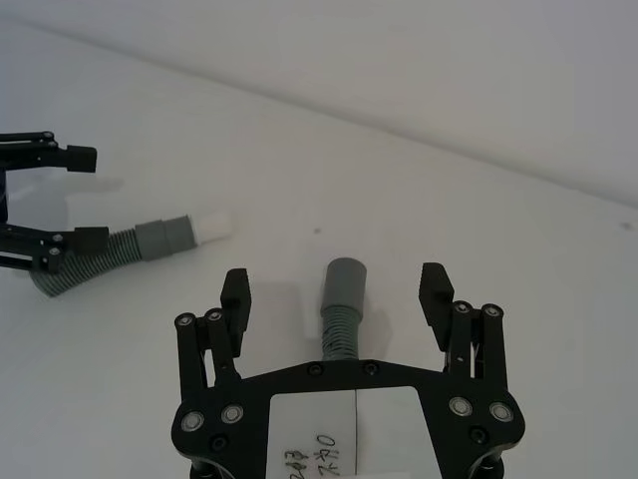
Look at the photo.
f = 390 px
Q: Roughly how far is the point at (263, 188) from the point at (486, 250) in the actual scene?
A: 19.9 cm
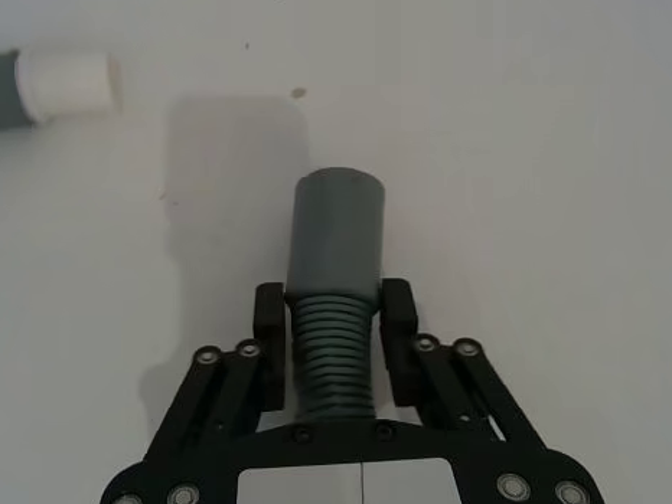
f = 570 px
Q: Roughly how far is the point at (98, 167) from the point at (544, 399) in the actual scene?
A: 15.1 cm
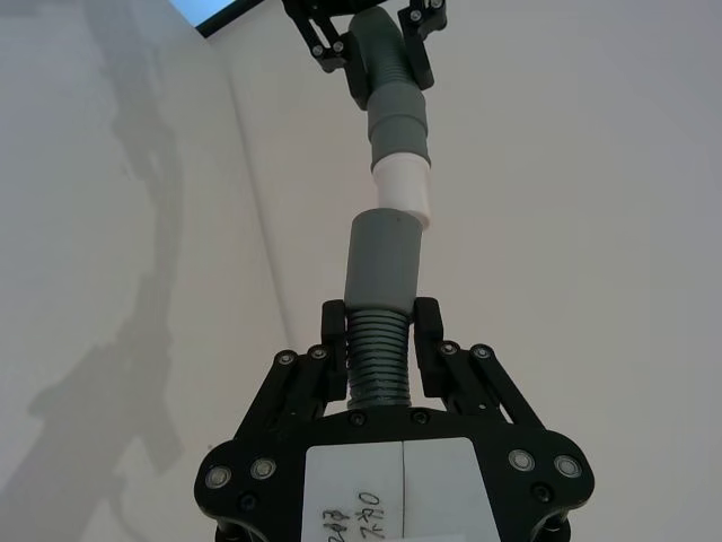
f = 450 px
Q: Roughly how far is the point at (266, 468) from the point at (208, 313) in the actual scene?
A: 33.7 cm
